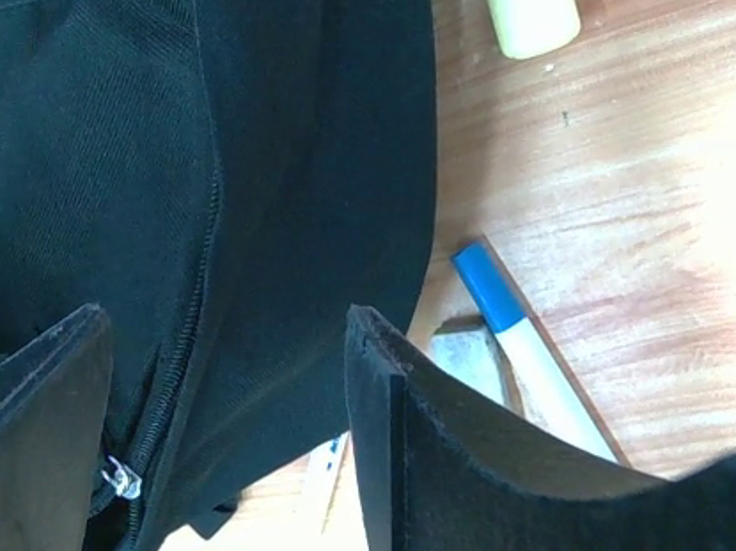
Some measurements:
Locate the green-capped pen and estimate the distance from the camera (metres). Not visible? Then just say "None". None
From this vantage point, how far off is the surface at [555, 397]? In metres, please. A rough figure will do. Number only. 0.27
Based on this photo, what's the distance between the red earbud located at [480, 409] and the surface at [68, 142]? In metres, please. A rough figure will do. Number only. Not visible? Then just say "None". None
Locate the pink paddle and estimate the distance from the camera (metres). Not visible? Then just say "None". None
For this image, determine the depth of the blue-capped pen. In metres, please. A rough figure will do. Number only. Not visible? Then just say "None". 0.27
